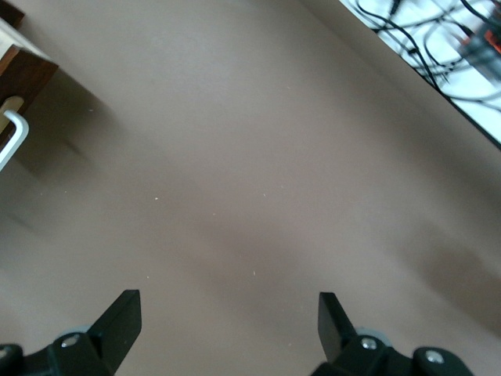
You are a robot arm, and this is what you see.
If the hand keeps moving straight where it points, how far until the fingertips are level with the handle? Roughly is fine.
237 mm from the fingertips.
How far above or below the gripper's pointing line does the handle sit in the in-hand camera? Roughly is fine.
120 mm up in the wrist view.
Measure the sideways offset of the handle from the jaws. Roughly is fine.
286 mm left to line up with the handle.
